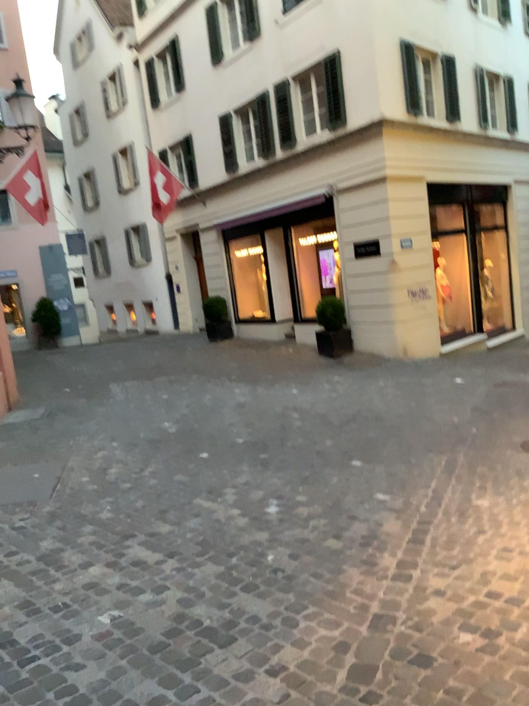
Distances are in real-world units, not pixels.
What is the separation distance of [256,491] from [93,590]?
156 cm

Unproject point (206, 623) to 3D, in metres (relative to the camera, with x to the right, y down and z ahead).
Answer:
(-0.26, 1.26, 2.67)

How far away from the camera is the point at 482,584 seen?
2.85m

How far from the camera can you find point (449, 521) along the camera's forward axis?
11.8 ft

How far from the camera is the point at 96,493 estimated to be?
15.0 feet

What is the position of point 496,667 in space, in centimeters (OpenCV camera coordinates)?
(87, 121, 220)

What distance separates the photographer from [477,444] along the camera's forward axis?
4727mm

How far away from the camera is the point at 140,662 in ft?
7.77

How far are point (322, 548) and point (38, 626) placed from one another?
5.06 feet

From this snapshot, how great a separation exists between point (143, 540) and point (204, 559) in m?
0.53

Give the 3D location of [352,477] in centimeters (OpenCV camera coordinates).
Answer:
(68, 100, 445)

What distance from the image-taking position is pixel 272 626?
103 inches

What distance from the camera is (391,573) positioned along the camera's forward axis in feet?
9.99

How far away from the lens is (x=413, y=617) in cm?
261

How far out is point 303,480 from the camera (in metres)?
4.50
